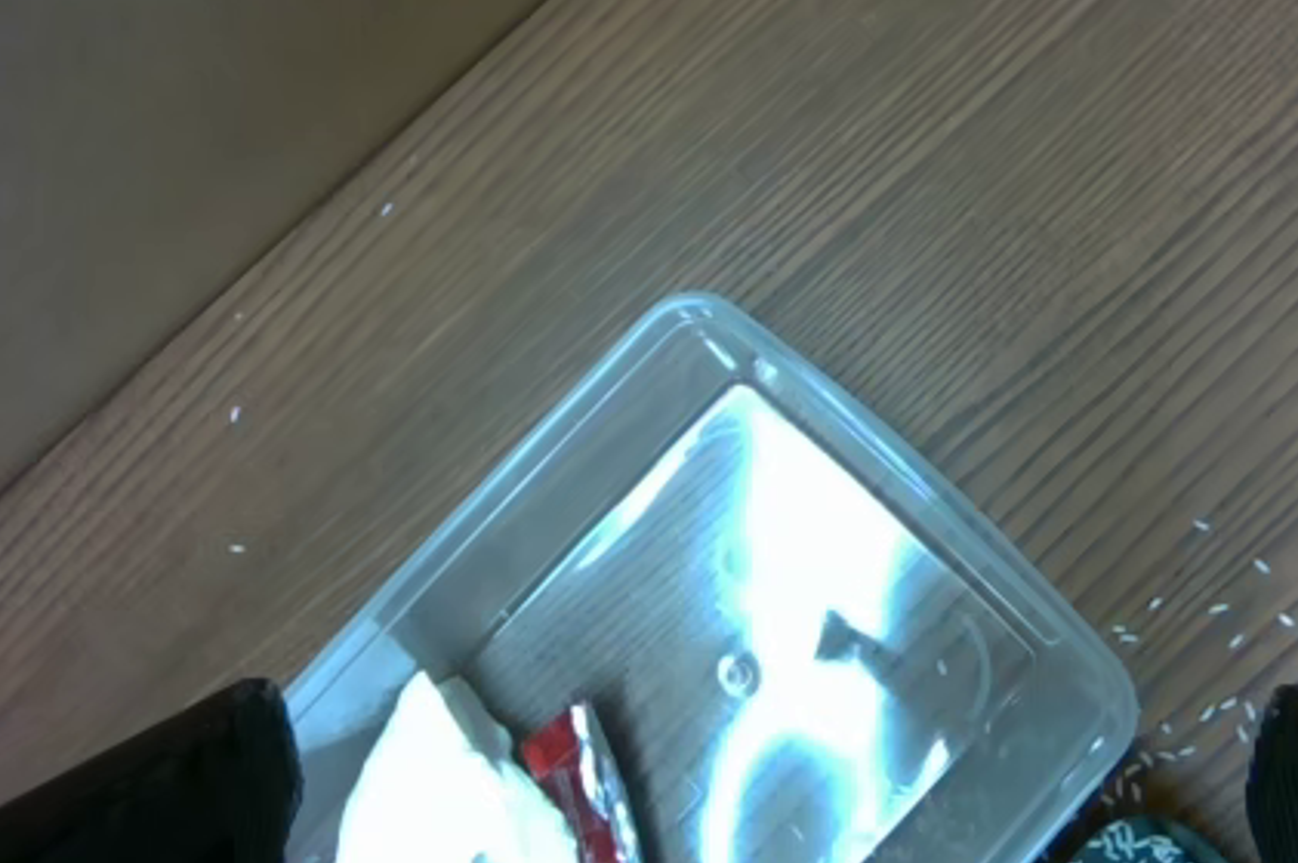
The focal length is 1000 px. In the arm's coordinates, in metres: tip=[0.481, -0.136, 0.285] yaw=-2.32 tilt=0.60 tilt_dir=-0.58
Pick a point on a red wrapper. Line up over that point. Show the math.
Red wrapper: pixel (568, 756)
Spot straight below the gripper: (855, 591)
Gap right in the picture ≈ -0.102 m
Gap up in the picture ≈ -0.058 m
Picture right, in the arm's axes = (cos(yaw), sin(yaw)) = (cos(-2.32), sin(-2.32)) = (-0.681, -0.732)
Picture up, in the arm's axes = (-sin(yaw), cos(yaw)) = (0.732, -0.681)
Move = gap right × picture right + gap up × picture up = -0.102 × (-0.681, -0.732) + (-0.058) × (0.732, -0.681) = (0.027, 0.114) m
Goal = tip + move = (0.481, -0.136) + (0.027, 0.114) = (0.508, -0.022) m
Distance to move = √(0.027² + 0.114²) = 0.117 m
Lined up to begin with (within 0.02 m)? 0.117 ≥ 0.02, so no
